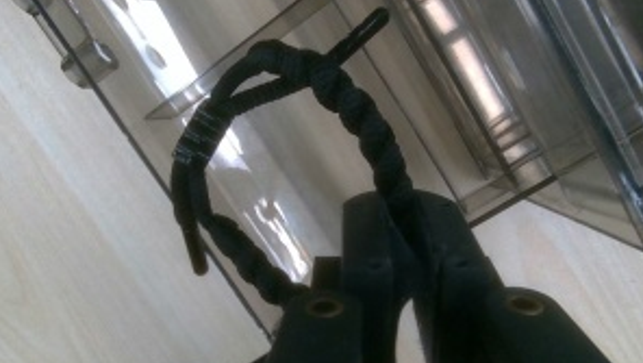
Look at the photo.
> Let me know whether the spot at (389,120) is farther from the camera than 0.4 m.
No
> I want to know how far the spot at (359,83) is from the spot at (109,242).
0.119 m
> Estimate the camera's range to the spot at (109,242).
0.196 m
